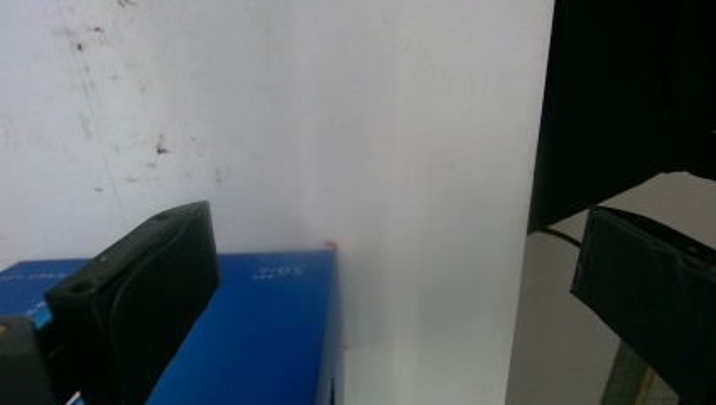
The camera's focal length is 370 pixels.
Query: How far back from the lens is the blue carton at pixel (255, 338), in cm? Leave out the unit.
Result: 19.0
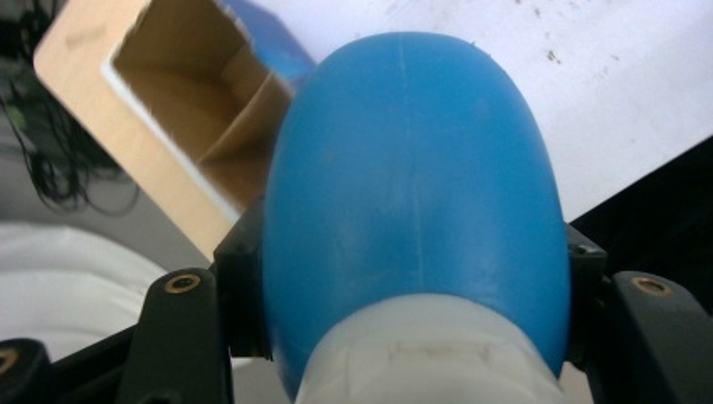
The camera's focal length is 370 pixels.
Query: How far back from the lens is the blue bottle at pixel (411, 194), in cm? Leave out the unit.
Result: 6.7
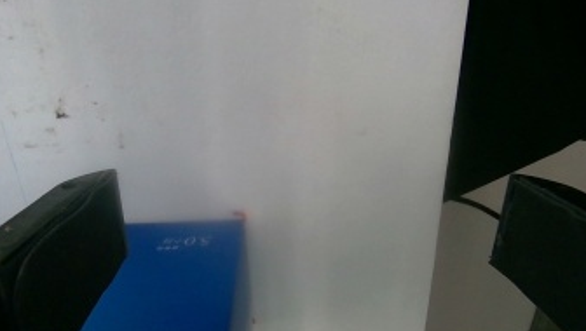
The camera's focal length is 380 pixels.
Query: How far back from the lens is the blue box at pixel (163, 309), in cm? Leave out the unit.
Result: 18.5
